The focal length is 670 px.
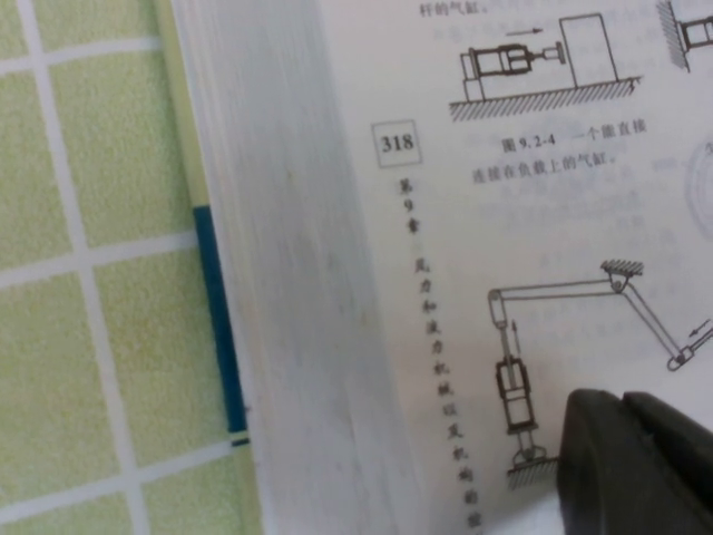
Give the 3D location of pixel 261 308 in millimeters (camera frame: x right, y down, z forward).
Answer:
(-20, 7, 144)

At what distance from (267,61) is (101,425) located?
0.085 meters

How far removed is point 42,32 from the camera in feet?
0.496

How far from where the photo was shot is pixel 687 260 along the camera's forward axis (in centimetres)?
15.2

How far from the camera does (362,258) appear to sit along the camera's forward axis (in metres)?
0.140

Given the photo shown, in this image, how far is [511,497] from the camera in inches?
5.29

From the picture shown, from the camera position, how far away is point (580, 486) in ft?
0.331

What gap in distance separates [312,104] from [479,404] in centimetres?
7.2

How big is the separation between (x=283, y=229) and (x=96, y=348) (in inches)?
1.81

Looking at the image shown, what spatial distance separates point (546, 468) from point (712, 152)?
0.085 metres

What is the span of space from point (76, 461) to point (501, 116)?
0.381 ft

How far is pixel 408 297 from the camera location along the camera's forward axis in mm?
139

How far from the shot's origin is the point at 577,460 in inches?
4.09

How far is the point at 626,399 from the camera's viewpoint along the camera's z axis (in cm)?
10.9

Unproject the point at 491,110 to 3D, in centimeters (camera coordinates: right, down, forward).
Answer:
(3.1, -3.7, 15.2)

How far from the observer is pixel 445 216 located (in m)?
0.144

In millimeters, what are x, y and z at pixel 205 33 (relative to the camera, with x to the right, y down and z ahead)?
(-33, -54, 150)

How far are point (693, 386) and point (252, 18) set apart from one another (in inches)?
4.92
